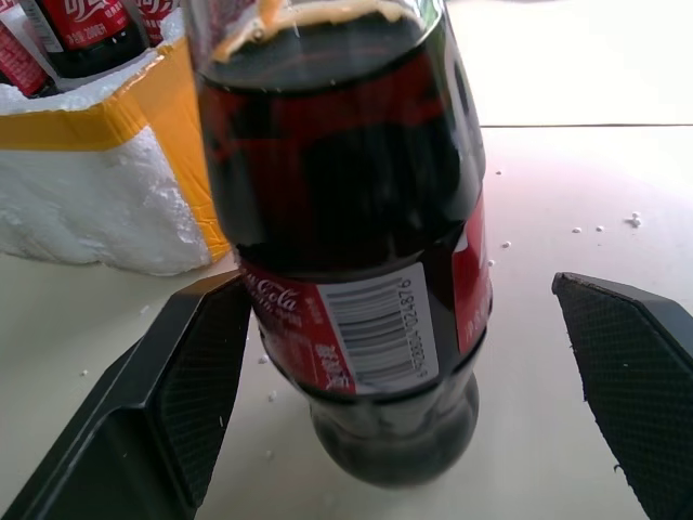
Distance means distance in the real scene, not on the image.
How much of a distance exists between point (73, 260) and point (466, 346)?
0.22 metres

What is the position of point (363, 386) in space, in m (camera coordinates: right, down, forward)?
(0.004, 0.024, 0.080)

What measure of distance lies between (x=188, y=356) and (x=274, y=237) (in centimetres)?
2.2

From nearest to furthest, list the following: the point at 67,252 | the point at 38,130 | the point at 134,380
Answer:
the point at 134,380 → the point at 38,130 → the point at 67,252

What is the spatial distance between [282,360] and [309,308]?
0.78 inches

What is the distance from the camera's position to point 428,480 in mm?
119

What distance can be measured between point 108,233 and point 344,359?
0.15 meters

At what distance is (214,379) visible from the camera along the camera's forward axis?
0.07 m

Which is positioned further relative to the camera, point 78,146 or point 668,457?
point 78,146

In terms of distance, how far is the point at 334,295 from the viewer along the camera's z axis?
0.07 metres

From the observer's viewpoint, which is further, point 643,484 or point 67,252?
point 67,252

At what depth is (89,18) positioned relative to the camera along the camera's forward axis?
197 millimetres

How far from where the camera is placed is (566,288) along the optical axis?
92mm

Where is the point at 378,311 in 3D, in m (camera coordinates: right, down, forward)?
(0.006, 0.009, 0.071)

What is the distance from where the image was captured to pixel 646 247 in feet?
0.60

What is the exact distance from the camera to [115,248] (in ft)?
0.64

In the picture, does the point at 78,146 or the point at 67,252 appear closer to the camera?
the point at 78,146

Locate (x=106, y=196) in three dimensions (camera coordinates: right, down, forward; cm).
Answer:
(-9.7, -2.6, 17.5)

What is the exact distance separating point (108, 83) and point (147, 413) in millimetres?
145

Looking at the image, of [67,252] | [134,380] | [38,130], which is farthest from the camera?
[67,252]

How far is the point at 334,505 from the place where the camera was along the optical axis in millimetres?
118

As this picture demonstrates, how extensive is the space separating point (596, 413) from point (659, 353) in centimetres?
2.3

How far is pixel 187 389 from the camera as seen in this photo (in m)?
0.06
